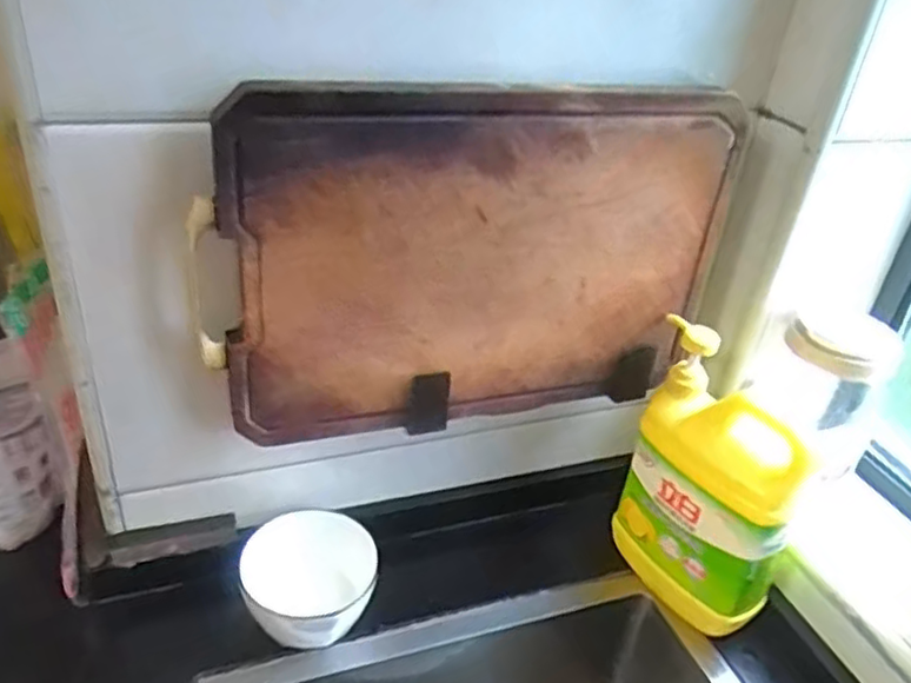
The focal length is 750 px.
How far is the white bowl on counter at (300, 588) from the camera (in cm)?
64.1
